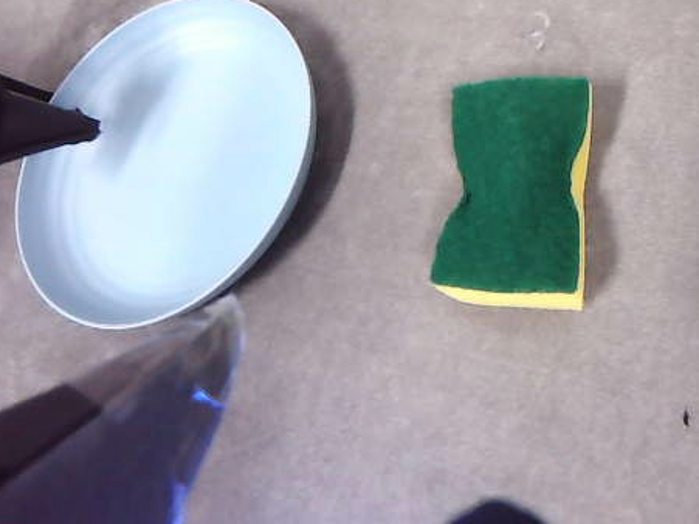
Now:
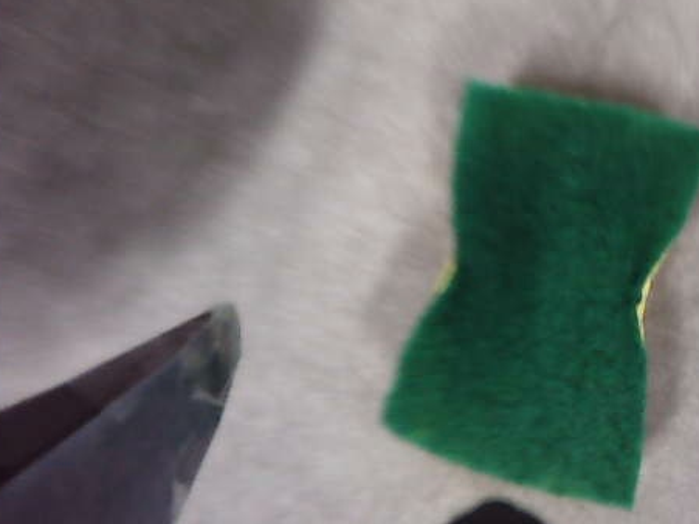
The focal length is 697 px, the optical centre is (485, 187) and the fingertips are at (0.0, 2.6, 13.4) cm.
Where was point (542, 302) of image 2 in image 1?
[509, 189]
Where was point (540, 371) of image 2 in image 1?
[512, 225]
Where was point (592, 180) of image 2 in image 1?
[525, 117]
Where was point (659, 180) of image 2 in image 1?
[564, 110]
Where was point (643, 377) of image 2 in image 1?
[575, 221]
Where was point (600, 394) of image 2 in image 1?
[548, 232]
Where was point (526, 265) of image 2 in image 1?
[496, 172]
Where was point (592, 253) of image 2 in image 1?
[532, 158]
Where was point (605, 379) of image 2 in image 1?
[550, 223]
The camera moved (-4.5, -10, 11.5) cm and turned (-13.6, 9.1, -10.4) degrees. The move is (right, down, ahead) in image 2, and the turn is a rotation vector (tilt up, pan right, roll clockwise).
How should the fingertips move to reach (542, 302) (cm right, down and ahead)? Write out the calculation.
Match in image 1: (509, 189)
Lens distortion: small
Without the rotation = (509, 189) rotated by (13.6, -9.1, 10.4) degrees = (412, 15)
Parallax in y = 15 − 302 = -287 px
Pixels from centre = 15 − 187 = -172 px
Depth = (focal length × move down − pixels from centre × move ahead) ÷ parallax = (697 × (-10) − (-172) × 11.5) ÷ (-287) = (-6970 − (-1978)) ÷ (-287) = -4992 ÷ (-287) = 17.4 cm
Right of the camera = (x − centre x) × depth ÷ focal length = (542 − 485) × 17.4 ÷ 697 = 1.4 cm
Down from the camera = (y − centre y) × depth ÷ focal length = (302 − 187) × 17.4 ÷ 697 = 2.9 cm
From the fingertips = (right, down, depth) − fingertips = (1.4, 2.9, 17.4) − (0.0, 2.6, 13.4) = (1.4, 0.3, 4.0) cm
If I closed now, would that point be between the fingertips? no
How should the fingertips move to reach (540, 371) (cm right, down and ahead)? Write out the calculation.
Match in image 1: (512, 225)
Lens distortion: small
Without the rotation = (512, 225) rotated by (13.6, -9.1, 10.4) degrees = (408, 52)
Parallax in y = 52 − 371 = -319 px
Pixels from centre = 52 − 187 = -135 px
Depth = (focal length × move down − pixels from centre × move ahead) ÷ parallax = (697 × (-10) − (-135) × 11.5) ÷ (-319) = (-6970 − (-1552.5)) ÷ (-319) = -5417.5 ÷ (-319) = 17.0 cm
Right of the camera = (x − centre x) × depth ÷ focal length = (540 − 485) × 17.0 ÷ 697 = 1.3 cm
Down from the camera = (y − centre y) × depth ÷ focal length = (371 − 187) × 17.0 ÷ 697 = 4.5 cm
From the fingertips = (right, down, depth) − fingertips = (1.3, 4.5, 17.0) − (0.0, 2.6, 13.4) = (1.3, 1.9, 3.6) cm
If I closed now, would that point be between the fingertips? no
